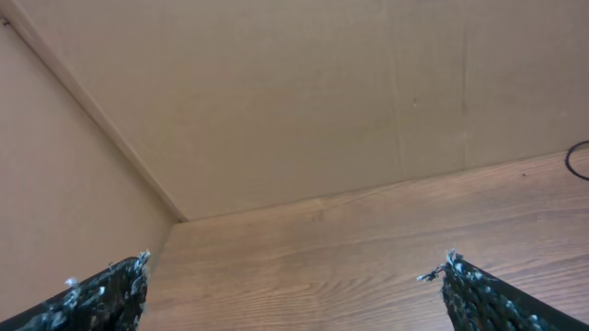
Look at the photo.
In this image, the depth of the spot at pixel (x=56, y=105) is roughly 709 millimetres.
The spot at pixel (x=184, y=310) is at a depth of 739 millimetres.
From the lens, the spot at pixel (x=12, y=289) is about 568 millimetres away.
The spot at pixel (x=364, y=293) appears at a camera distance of 624 millimetres.
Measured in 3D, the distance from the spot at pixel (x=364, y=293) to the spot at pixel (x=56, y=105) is 810 millimetres.
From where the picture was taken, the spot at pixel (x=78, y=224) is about 712 millimetres away.
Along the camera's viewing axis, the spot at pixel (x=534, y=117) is 656 millimetres out.
